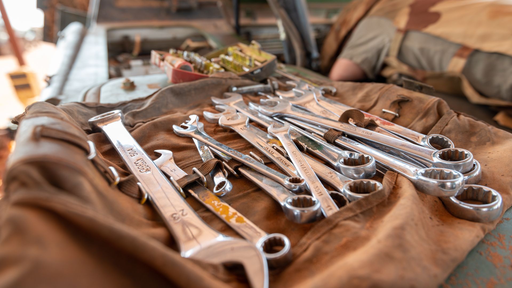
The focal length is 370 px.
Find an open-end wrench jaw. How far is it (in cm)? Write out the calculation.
Position in the image: (236, 255)
Edges: (203, 245), (268, 270)
Apparent size = √((268 − 203)² + (270 − 245)²) = 70 px
True size ≈ 4.4 cm
Distance from the camera = focal length × true size / apparent size = 370 × 4.4 / 70 = 23.3 cm
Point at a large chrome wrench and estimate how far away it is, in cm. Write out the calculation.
Position in the image: (405, 146)
Edges: (259, 105), (471, 165)
Apparent size = √((471 − 259)² + (165 − 105)²) = 220 px
True size ≈ 20.6 cm
Distance from the camera = focal length × true size / apparent size = 370 × 20.6 / 220 = 34.6 cm
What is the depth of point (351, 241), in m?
0.253
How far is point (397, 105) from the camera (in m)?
0.427
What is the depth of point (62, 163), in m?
0.225
